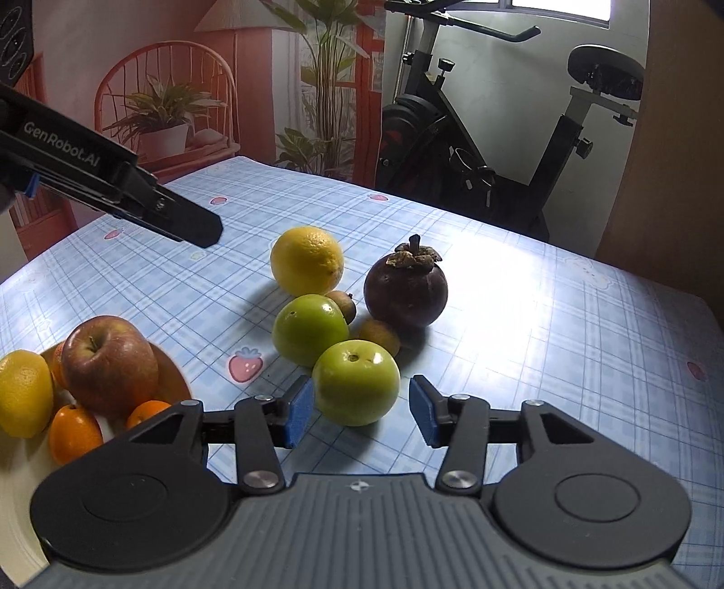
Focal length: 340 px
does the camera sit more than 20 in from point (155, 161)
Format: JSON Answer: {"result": true}
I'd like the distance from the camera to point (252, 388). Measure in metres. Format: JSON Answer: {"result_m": 0.201}
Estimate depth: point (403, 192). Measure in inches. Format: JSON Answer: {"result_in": 47.6}
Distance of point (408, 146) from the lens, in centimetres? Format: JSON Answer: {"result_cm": 109.9}
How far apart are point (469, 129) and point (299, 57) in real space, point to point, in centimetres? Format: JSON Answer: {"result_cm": 71.9}
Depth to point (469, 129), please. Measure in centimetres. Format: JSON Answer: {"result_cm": 117.0}
